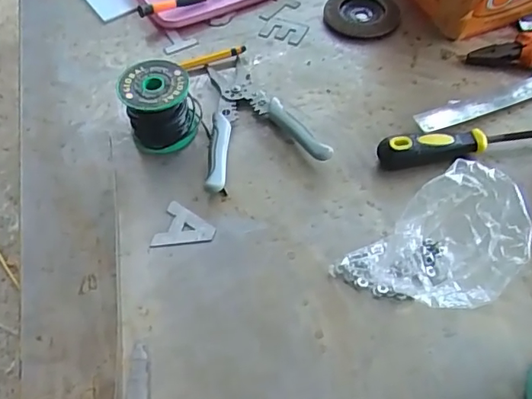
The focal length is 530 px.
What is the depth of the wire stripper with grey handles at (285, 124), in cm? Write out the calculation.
Edge pixels: (212, 67), (213, 192)
Real span ≈ 13.5 cm
Apparent span = √((213 − 212)² + (192 − 67)²) = 125 px
Distance = focal length × real span / apparent span = 530 × 13.5 / 125 = 57.2 cm
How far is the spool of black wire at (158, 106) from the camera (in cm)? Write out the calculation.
Edge pixels: (145, 60), (174, 151)
Real span ≈ 9.9 cm
Apparent span = √((174 − 145)² + (151 − 60)²) = 96 px
Distance = focal length × real span / apparent span = 530 × 9.9 / 96 = 54.7 cm
